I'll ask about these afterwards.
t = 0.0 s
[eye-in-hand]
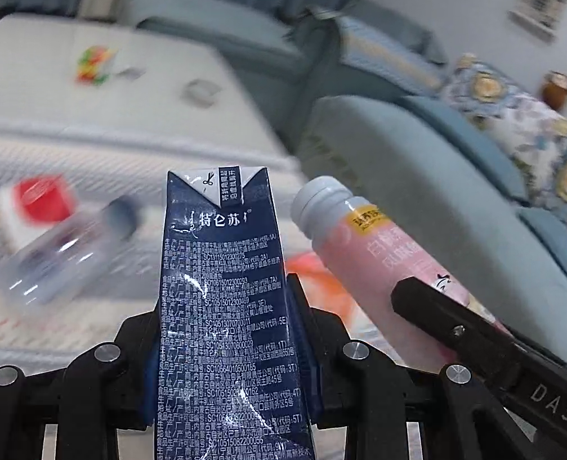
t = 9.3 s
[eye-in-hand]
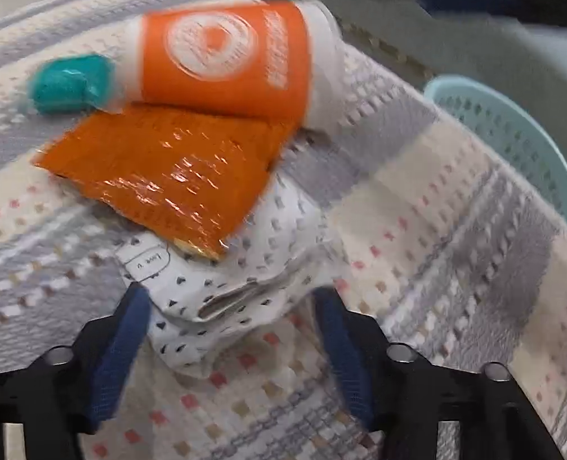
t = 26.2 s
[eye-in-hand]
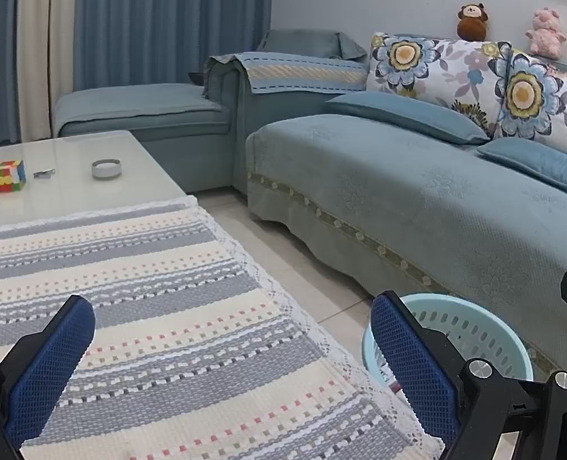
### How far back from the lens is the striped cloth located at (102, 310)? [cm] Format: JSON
{"result_cm": 33.8}

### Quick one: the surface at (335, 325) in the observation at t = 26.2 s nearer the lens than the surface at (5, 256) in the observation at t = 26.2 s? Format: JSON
{"result": false}

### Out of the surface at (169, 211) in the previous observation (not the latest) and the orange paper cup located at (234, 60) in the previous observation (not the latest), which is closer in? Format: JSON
{"result": "surface at (169, 211) in the previous observation (not the latest)"}

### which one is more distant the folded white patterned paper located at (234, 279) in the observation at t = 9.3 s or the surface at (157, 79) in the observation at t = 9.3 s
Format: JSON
{"result": "surface at (157, 79) in the observation at t = 9.3 s"}

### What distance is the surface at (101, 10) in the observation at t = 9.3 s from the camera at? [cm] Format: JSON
{"result_cm": 26.1}

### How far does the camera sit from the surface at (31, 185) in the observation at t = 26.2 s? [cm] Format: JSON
{"result_cm": 60.7}

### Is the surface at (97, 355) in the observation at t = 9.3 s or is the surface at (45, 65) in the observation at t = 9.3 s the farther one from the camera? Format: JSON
{"result": "surface at (45, 65) in the observation at t = 9.3 s"}

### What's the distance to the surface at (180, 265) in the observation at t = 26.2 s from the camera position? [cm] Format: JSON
{"result_cm": 43.3}

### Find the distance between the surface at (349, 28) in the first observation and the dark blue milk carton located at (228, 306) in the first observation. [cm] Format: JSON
{"result_cm": 131.9}

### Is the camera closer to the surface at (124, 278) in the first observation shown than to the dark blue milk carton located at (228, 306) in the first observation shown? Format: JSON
{"result": false}

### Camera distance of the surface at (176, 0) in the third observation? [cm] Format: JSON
{"result_cm": 192.2}

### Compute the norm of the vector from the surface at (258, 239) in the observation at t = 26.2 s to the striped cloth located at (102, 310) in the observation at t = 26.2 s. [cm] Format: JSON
{"result_cm": 97.3}

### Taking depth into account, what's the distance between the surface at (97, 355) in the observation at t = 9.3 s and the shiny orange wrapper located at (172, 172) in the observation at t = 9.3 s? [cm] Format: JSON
{"result_cm": 8.7}

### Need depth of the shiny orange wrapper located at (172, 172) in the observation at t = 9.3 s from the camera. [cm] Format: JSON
{"result_cm": 13.9}

